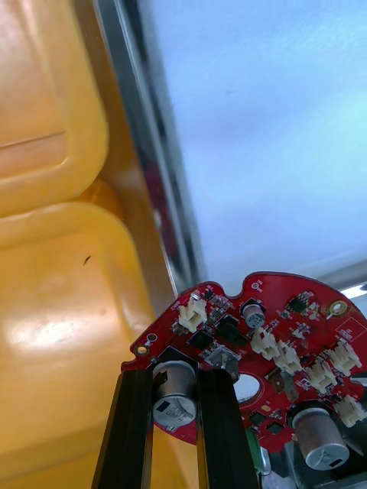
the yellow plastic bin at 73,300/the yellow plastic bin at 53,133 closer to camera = yellow plastic bin at 53,133
